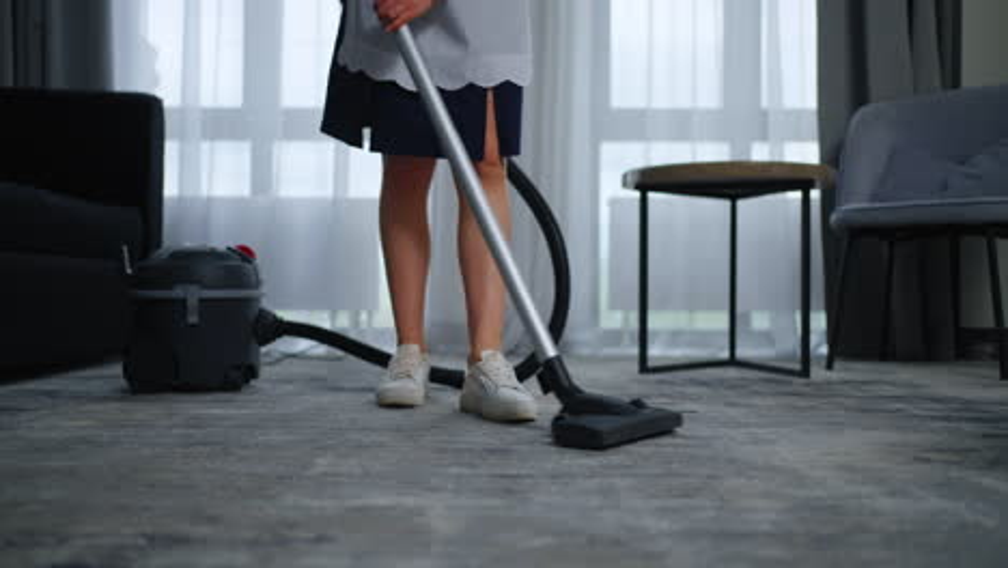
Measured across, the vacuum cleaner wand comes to 0.03 m.
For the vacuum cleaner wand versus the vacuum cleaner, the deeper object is the vacuum cleaner.
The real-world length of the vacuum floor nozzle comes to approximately 0.26 m.
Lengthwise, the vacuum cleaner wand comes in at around 0.90 m.
